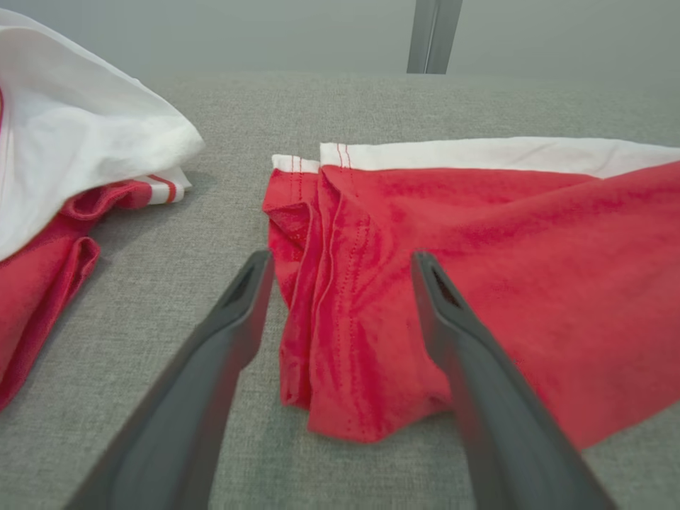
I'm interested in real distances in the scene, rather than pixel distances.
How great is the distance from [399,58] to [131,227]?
577 millimetres

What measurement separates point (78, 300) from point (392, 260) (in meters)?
0.143

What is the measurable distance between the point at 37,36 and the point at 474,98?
28.4 centimetres

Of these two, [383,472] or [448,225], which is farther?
[448,225]

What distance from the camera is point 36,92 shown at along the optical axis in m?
0.158

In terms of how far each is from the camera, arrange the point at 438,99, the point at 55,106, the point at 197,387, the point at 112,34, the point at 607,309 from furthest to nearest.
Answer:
the point at 112,34 > the point at 438,99 > the point at 55,106 > the point at 607,309 > the point at 197,387

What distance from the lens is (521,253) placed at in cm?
15.7

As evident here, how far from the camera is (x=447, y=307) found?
0.272 ft

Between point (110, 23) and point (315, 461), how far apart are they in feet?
2.440

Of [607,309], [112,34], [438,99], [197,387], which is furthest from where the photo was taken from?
[112,34]

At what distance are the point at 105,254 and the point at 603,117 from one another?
1.157 feet

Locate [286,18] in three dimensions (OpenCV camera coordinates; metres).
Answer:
(-0.088, -0.391, 0.551)

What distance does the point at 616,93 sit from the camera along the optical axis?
301 mm

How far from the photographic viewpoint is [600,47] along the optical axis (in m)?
0.569

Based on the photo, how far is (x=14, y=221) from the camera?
5.84 inches

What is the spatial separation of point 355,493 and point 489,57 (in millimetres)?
687

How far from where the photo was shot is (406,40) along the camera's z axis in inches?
22.66

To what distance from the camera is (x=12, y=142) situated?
0.161 meters

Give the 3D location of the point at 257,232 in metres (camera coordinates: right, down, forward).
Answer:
(-0.042, -0.012, 0.176)

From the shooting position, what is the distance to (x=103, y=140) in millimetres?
156

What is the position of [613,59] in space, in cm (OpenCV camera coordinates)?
(47.6, -34.1, 58.2)

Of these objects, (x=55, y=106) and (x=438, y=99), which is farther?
(x=438, y=99)

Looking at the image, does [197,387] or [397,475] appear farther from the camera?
[397,475]
